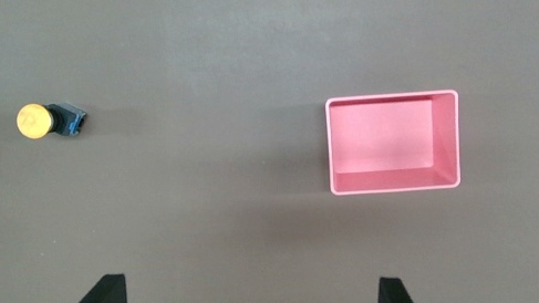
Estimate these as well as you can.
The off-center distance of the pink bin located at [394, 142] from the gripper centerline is 6.0 inches right.
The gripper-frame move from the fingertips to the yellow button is 10.5 inches left, 1.5 inches up and 12.6 inches forward.
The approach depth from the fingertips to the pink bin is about 14.9 inches.
